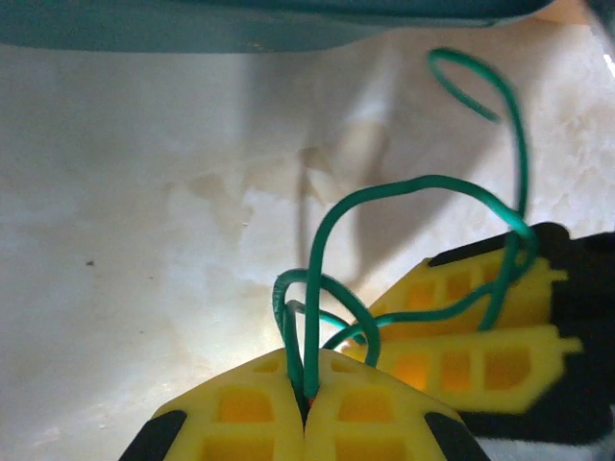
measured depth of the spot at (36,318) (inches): 3.6
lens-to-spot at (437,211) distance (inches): 6.3
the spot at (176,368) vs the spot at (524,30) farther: spot at (524,30)
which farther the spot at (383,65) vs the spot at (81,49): spot at (383,65)
